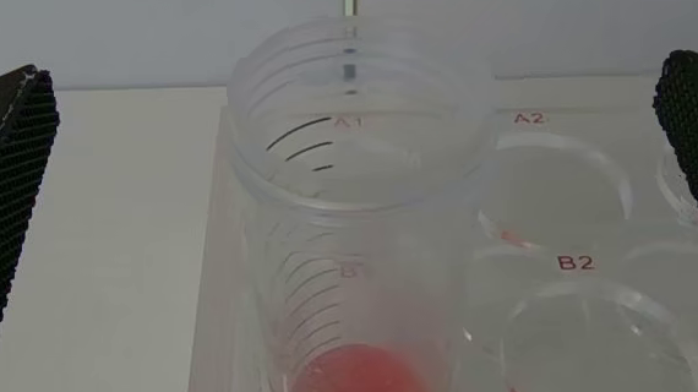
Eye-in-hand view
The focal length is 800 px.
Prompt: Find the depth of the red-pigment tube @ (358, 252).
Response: 6.3 in

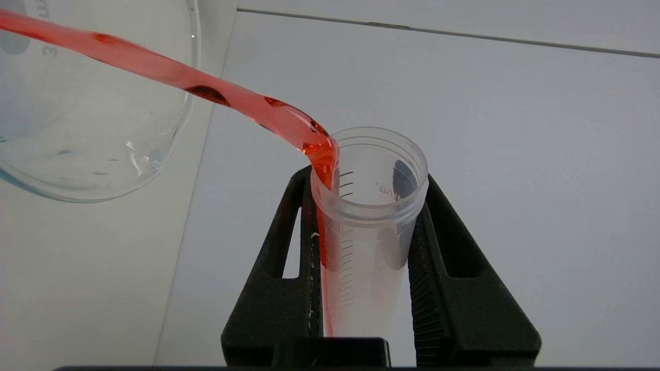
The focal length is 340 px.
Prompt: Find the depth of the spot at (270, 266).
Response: 4.7 in

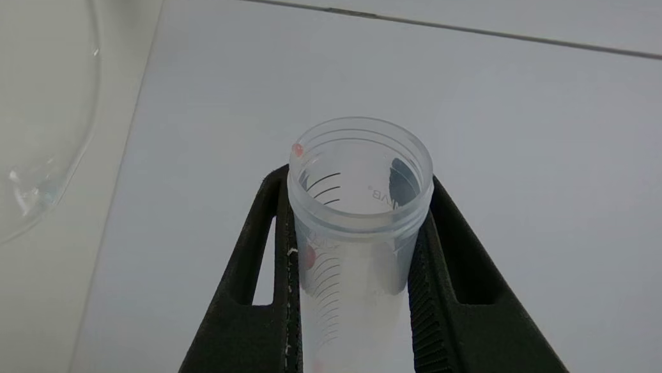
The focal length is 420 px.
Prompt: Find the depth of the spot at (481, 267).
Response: 4.9 in

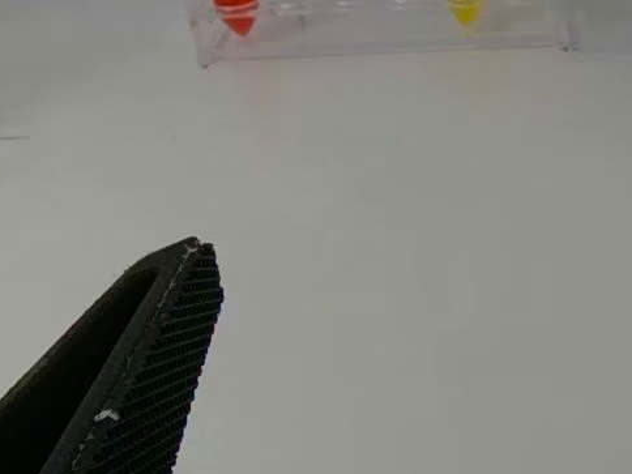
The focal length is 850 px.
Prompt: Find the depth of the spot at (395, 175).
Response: 16.7 in

